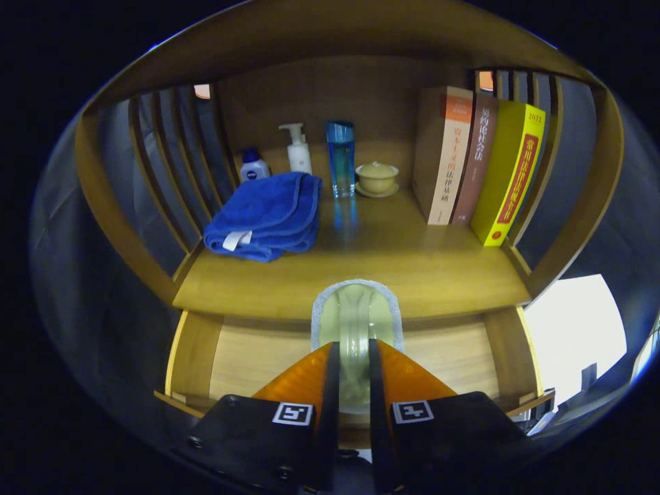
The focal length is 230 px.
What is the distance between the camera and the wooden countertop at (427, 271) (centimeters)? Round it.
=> 29 centimeters
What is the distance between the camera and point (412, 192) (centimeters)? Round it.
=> 46 centimeters
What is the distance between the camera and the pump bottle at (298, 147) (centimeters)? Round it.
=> 40 centimeters
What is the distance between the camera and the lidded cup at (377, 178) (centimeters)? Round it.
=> 39 centimeters
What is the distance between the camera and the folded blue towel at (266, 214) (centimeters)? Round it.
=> 32 centimeters
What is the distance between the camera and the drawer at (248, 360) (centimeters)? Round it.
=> 32 centimeters
